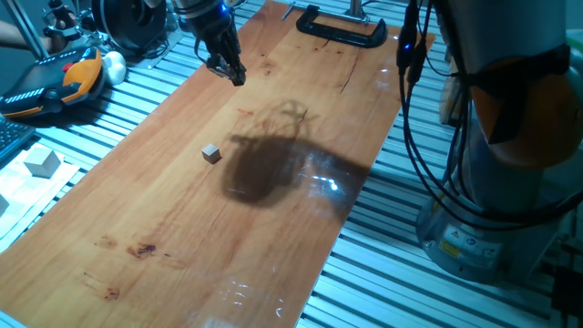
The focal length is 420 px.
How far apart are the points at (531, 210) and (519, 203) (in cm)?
2.5
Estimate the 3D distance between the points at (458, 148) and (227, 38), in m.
0.462
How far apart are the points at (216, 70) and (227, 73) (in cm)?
2.3
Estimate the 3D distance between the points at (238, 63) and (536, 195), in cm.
57.8
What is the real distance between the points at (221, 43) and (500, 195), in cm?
54.0
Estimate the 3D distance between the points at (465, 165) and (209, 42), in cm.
48.8
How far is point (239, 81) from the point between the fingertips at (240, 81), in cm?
2.2
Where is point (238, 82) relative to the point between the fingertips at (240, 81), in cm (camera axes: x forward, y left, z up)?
-2.3, 0.1, -0.6
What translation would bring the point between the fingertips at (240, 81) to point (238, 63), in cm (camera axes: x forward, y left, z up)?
-2.1, 0.1, 3.2
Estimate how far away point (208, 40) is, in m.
0.743
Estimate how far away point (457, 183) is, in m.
0.691
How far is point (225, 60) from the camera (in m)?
0.796
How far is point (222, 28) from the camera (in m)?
0.738
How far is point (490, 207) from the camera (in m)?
0.657
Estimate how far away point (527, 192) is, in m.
0.648
